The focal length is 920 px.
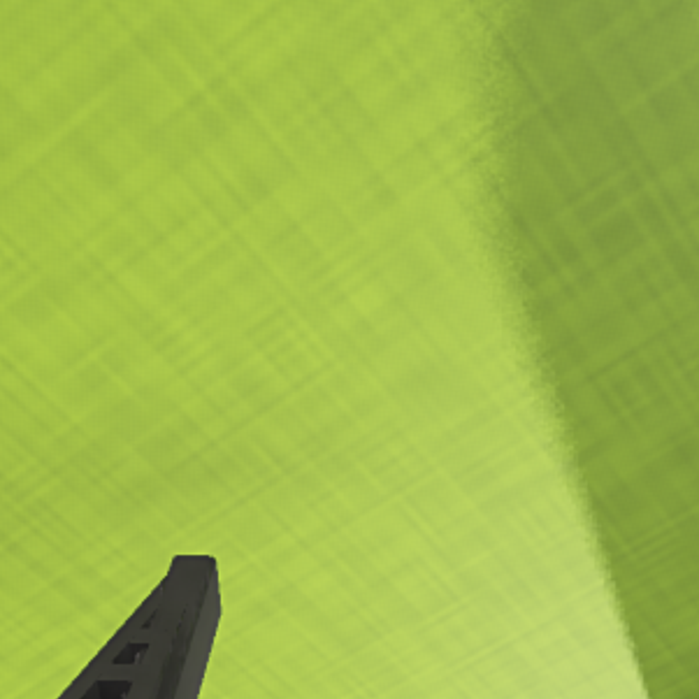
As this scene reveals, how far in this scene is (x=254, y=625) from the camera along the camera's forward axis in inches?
11.65

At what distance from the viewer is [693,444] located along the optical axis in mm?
259

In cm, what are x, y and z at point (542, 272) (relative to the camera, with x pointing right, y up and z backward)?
(5.1, 2.0, -23.9)

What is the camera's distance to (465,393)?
0.26 metres

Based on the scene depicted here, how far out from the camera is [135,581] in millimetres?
290

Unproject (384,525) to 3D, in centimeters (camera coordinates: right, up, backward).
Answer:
(1.1, -5.4, -27.7)

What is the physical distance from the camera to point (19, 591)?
293mm

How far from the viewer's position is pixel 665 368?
0.25 meters

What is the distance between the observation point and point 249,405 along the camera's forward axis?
10.24 inches

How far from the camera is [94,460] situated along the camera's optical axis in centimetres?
27.0

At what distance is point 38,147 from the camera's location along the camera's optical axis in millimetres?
231
